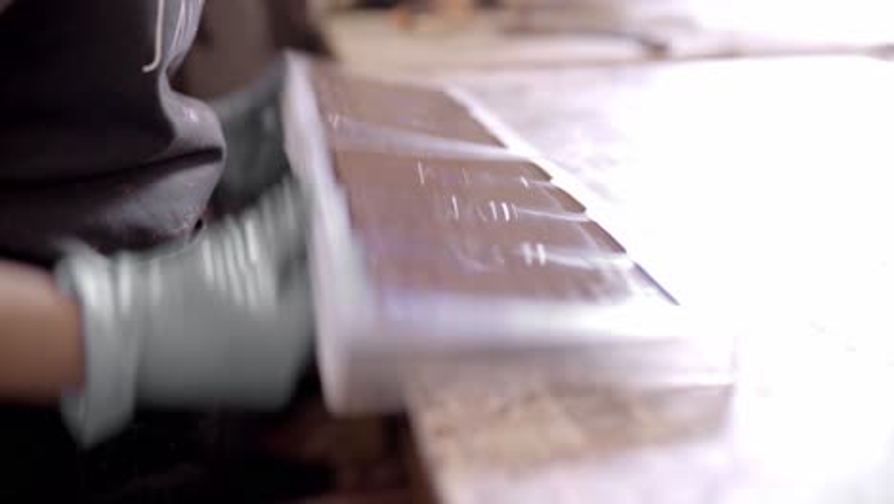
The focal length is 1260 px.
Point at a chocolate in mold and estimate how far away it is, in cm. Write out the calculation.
Pixel: (503, 270)
Endpoints: (369, 262), (659, 293)
Apparent size = sqrt((659 - 369)^2 + (293 - 262)^2) = 292 px
Real size: about 14.0 cm
Depth = focal length * real size / apparent size = 1260 * 14.0 / 292 = 60.4 cm
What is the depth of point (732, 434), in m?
0.53
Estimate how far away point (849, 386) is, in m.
0.56
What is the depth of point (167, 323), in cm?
60.3
